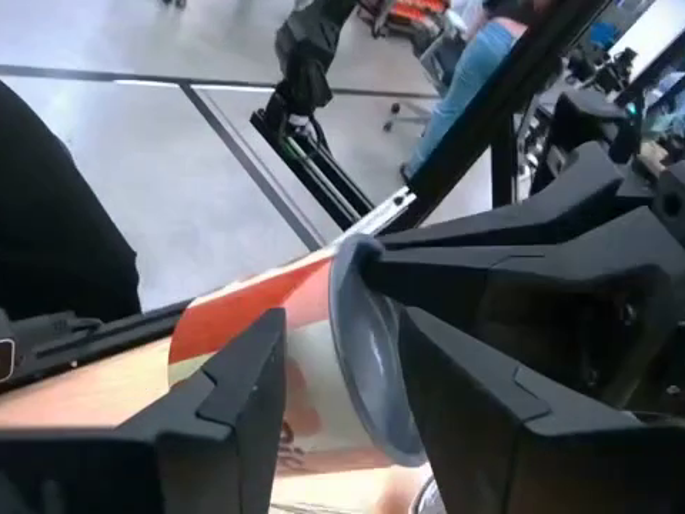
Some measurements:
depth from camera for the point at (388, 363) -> approx. 13.3 centimetres
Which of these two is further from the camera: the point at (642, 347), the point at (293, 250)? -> the point at (293, 250)
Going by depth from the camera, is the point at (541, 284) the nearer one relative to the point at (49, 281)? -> yes
